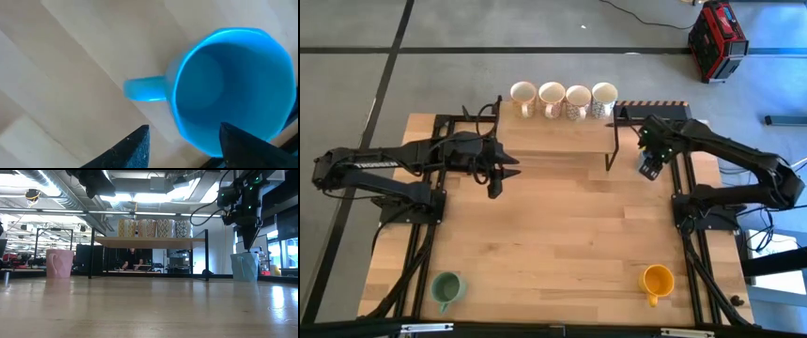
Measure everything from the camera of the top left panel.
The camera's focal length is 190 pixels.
horizontal and vertical end effector correction for the light blue mug at (233,89) = right: 60 mm, then up: 2 mm
fingertip plane to the light blue mug at (233,89) = 89 mm
